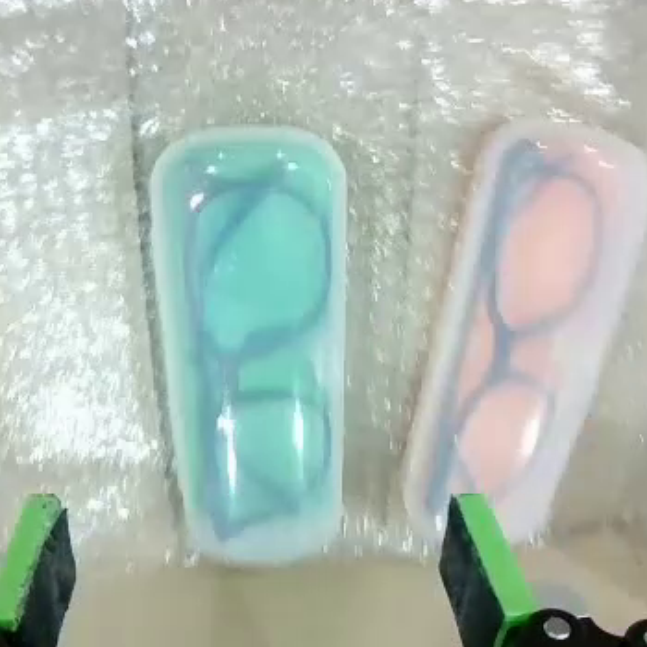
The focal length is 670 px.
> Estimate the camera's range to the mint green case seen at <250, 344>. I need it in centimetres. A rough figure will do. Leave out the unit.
22
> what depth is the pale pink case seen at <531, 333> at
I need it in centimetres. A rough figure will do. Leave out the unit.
22
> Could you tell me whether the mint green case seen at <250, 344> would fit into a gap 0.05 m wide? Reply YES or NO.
NO
